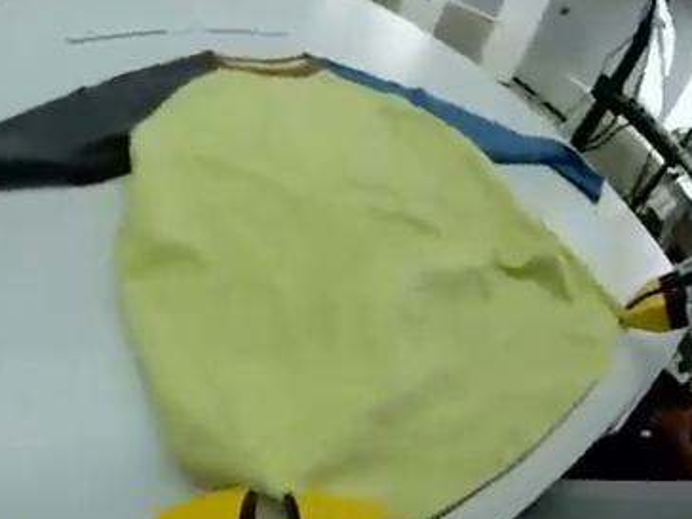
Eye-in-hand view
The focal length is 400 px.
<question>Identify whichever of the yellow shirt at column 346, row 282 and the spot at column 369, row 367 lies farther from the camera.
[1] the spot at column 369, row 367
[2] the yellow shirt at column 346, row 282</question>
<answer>[2] the yellow shirt at column 346, row 282</answer>
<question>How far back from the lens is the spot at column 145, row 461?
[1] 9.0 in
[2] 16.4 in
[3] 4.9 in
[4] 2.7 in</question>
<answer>[3] 4.9 in</answer>
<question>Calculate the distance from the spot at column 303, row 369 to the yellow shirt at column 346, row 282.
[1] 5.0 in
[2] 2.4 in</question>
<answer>[2] 2.4 in</answer>
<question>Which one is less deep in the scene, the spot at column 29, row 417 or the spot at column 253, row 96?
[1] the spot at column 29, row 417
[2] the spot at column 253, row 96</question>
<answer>[1] the spot at column 29, row 417</answer>
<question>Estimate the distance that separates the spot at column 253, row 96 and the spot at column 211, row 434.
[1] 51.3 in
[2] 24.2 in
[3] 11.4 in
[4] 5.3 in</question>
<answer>[3] 11.4 in</answer>
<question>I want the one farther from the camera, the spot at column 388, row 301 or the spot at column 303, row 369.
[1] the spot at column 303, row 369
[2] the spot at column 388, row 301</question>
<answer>[2] the spot at column 388, row 301</answer>
